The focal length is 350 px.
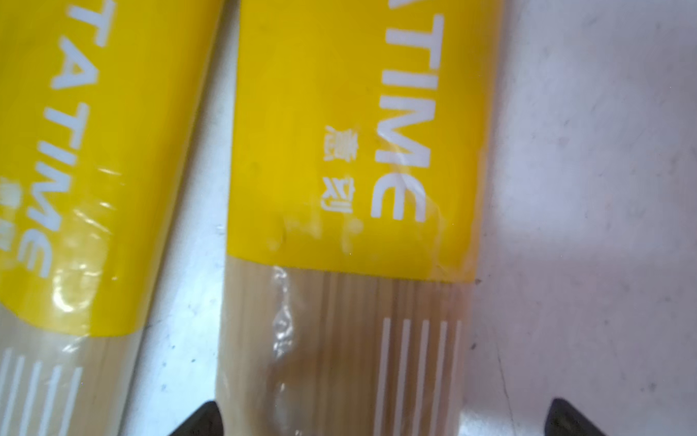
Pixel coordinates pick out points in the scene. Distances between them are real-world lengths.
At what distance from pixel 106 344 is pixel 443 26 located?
0.143 m

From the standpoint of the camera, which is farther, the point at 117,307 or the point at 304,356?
the point at 117,307

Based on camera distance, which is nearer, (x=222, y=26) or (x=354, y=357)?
(x=354, y=357)

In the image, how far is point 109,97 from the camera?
0.371ft

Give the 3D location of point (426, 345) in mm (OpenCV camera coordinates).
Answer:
(22, 34, 97)

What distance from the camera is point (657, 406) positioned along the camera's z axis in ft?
0.343

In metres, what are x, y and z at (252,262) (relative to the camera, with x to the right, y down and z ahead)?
(-0.028, 0.012, 0.106)

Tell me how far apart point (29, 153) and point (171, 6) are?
0.063 m

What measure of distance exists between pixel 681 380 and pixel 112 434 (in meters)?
0.200

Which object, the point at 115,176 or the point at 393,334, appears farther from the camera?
the point at 115,176

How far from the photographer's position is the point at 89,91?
4.46 inches

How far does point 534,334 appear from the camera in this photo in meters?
0.113

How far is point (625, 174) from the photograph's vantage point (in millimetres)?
105

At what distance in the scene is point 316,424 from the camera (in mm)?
100

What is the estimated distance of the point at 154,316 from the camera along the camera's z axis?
0.467ft

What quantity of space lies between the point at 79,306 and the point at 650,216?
187 mm

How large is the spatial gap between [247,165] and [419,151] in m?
0.050

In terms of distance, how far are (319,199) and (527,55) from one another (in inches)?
3.22

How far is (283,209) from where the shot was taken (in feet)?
0.337

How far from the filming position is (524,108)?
0.111 m

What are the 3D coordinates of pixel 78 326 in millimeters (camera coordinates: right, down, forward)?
(-88, 34, 122)
